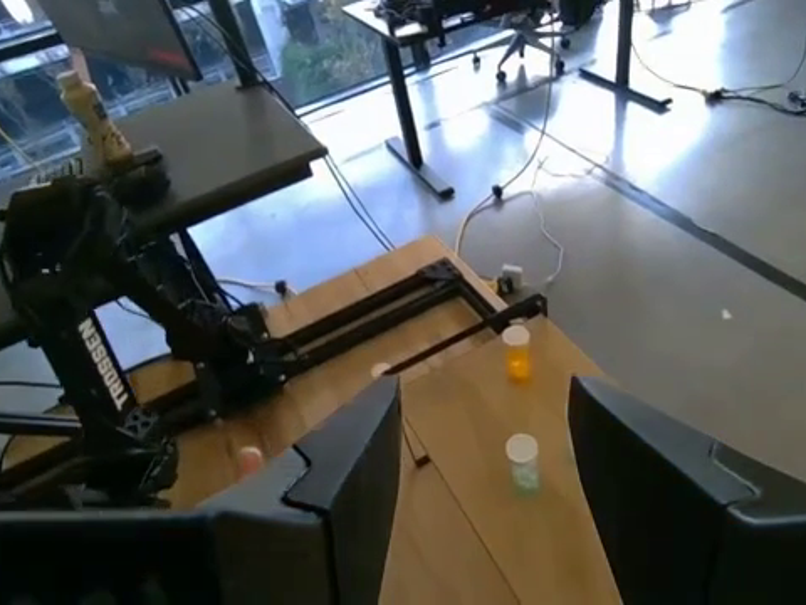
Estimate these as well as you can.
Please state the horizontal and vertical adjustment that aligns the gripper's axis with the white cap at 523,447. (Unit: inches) 2.1 inches to the right / 8.2 inches down
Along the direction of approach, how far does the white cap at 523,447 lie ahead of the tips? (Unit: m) 0.277 meters
